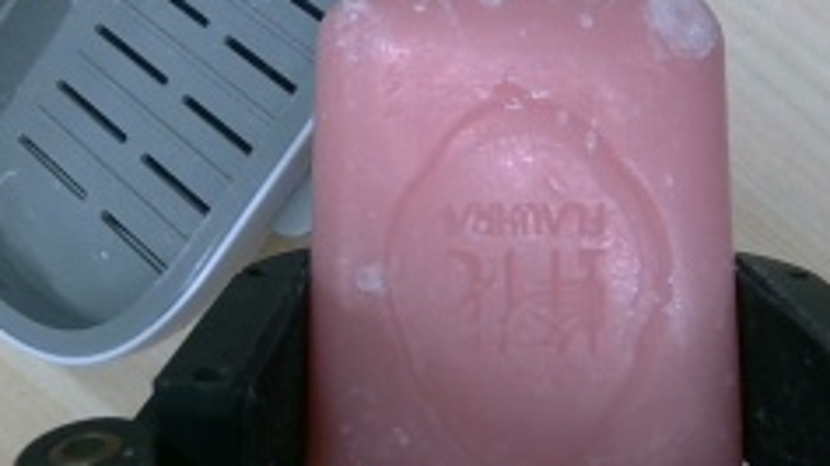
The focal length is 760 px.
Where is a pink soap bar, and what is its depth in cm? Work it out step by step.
Location: (523, 345)
Opposite edges: (313, 297), (730, 297)
Size in pixels = 730 − 313 = 417 px
True size ≈ 4.9 cm
Distance = focal length × true size / size in pixels = 760 × 4.9 / 417 = 8.9 cm
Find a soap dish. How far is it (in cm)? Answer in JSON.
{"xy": [71, 106], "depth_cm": 18.1}
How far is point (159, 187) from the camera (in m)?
0.173
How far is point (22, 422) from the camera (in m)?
0.218
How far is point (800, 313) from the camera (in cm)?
8.2
